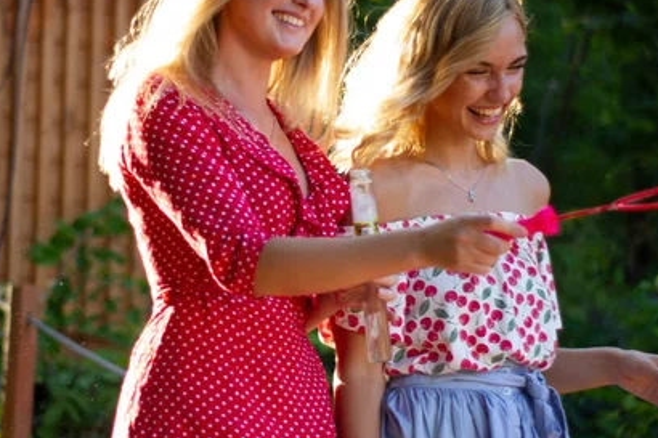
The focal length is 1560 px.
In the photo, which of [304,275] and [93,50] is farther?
[93,50]

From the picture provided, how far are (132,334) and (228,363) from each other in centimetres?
519

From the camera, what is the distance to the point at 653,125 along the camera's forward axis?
984 centimetres

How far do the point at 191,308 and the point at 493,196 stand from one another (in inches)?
32.7

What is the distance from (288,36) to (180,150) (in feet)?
1.21

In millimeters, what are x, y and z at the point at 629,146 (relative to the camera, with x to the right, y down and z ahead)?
(2069, -497, 10813)

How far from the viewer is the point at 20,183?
8472mm

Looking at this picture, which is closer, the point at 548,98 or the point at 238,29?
the point at 238,29

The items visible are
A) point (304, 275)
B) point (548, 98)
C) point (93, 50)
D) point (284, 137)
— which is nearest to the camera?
point (304, 275)

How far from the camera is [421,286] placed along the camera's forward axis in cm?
300

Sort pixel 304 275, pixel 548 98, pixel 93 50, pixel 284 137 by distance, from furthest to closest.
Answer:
pixel 548 98
pixel 93 50
pixel 284 137
pixel 304 275

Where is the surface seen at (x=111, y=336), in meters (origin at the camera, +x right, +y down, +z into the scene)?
(-1.06, 0.57, 7.56)

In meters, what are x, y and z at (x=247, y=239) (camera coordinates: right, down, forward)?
(-0.13, 0.03, 2.41)

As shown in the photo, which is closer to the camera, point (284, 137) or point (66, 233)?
point (284, 137)

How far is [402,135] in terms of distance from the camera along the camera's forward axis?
3205 millimetres

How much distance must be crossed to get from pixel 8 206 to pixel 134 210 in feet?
19.4

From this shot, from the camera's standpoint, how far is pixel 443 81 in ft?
10.3

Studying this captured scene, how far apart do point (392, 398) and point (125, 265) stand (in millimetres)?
5758

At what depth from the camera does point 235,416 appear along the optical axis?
2551mm

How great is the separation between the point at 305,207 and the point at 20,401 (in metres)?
2.94

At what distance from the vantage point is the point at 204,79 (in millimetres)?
2735

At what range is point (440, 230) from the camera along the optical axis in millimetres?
2261

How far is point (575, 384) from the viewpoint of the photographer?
3.22 meters
